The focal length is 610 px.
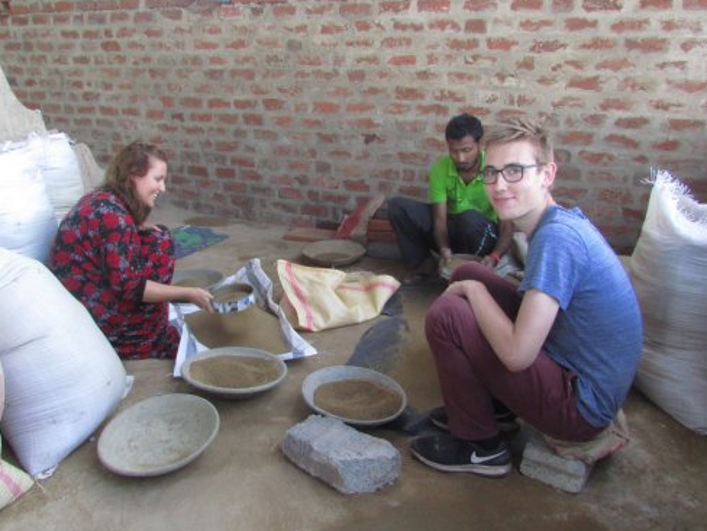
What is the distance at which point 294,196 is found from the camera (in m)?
4.51

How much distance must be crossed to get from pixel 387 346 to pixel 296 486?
41.2 inches

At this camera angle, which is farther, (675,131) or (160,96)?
(160,96)

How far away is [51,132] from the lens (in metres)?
3.16

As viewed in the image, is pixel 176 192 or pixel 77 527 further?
pixel 176 192

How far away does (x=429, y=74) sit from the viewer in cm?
374

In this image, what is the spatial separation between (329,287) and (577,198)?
1575mm

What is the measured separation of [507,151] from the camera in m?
1.73

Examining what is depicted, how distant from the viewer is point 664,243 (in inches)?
88.5

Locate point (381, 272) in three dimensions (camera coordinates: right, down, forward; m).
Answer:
(0.17, 0.04, 3.72)

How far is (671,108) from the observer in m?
3.22

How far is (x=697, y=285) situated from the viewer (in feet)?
7.11

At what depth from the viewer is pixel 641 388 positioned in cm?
239

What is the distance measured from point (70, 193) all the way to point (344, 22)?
6.57ft

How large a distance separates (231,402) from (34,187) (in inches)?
50.2

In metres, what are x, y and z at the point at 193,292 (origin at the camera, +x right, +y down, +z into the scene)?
(-0.64, 0.11, 2.42)

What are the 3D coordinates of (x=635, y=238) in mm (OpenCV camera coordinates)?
(1612, -153, 3517)

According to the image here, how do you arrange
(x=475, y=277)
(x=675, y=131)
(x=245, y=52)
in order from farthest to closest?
(x=245, y=52) > (x=675, y=131) > (x=475, y=277)

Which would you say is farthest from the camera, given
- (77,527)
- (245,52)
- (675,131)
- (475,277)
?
(245,52)

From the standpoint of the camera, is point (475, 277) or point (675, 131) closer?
point (475, 277)

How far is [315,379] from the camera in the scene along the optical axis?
2329 millimetres

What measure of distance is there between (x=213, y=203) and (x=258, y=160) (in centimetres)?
62

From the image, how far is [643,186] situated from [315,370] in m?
2.15
